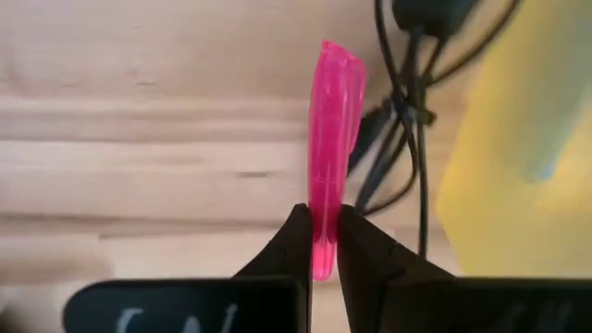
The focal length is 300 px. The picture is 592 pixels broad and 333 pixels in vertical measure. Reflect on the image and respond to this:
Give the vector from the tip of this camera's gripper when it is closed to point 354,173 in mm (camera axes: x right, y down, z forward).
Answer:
(25, -16, 78)

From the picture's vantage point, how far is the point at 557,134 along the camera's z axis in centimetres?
18.5

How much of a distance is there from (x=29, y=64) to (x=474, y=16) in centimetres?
21.0

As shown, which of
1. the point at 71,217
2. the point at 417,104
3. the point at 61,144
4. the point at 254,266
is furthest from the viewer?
the point at 71,217

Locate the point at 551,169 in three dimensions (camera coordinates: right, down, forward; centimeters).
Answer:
(17.1, 0.0, 20.0)

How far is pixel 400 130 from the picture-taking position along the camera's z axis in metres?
0.170

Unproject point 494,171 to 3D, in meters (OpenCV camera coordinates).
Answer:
(0.130, 0.001, 0.196)

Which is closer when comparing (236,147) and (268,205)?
(236,147)

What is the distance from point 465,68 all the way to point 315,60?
81 millimetres

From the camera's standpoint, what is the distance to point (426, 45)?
14.4 cm

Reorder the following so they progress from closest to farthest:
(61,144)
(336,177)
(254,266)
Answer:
(254,266)
(336,177)
(61,144)

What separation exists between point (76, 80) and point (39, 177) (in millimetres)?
65

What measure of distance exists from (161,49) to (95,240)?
0.134 m

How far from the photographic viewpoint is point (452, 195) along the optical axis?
0.204m

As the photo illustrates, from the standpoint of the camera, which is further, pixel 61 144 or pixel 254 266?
pixel 61 144

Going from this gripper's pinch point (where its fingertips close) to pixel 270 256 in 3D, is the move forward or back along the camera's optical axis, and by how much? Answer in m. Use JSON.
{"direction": "back", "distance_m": 0.042}

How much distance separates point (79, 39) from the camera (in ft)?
0.433

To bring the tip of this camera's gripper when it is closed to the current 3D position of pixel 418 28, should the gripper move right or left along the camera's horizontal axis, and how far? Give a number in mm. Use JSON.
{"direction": "right", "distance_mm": 32}

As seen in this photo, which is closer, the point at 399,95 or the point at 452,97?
the point at 399,95

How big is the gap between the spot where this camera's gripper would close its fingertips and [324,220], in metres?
0.013

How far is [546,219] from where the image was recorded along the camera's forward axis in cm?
22.8

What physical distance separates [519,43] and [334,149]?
0.441 feet

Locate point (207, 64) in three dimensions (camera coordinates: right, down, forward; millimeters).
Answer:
(-44, -51, 145)

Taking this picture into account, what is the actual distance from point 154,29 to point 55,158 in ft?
0.300

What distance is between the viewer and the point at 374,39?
0.481 feet

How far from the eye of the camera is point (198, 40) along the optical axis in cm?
13.9

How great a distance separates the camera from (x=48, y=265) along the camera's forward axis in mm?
201
